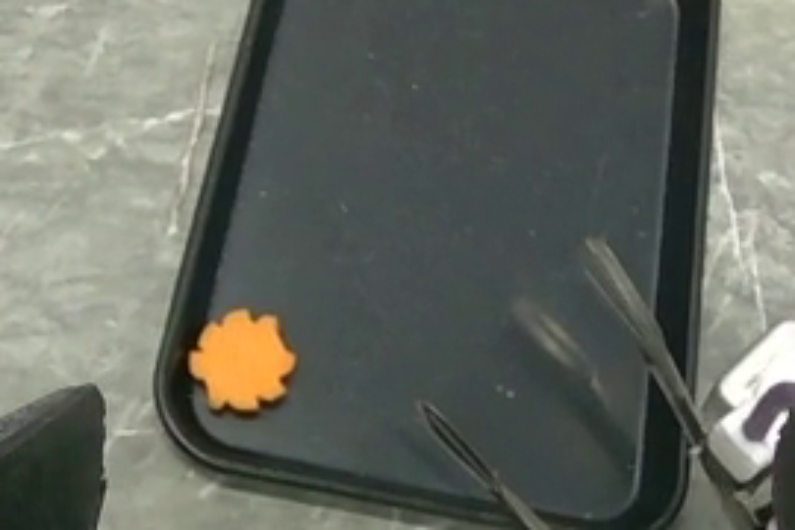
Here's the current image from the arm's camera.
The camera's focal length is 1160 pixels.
If the orange flower-shaped pastry were dragged vertically to the bottom of the photo, would the bottom-right quarter contain it?
no
Suppose the orange flower-shaped pastry and the black tray located at 472,69 traded containers that were each made to measure. Which would end up with spare room, the orange flower-shaped pastry or the black tray located at 472,69?
the orange flower-shaped pastry
Which would be easier to squeeze onto a nearly full shelf, the orange flower-shaped pastry or the black tray located at 472,69?
the orange flower-shaped pastry
Trimming one side off the image so that the orange flower-shaped pastry stays in, which side goes, the right or left?
right
